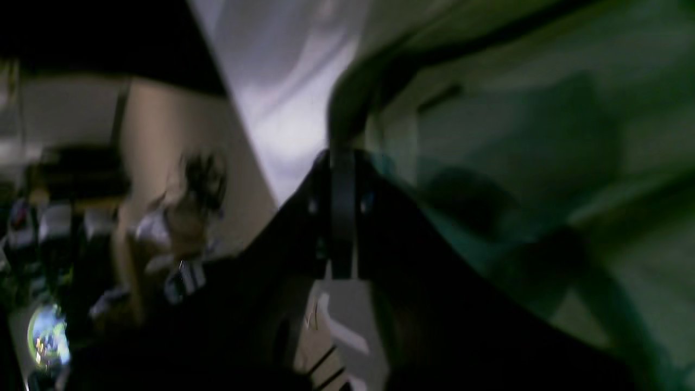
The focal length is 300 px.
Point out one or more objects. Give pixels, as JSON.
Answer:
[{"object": "t-shirt", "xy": [515, 136]}]

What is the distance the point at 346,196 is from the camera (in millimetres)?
88
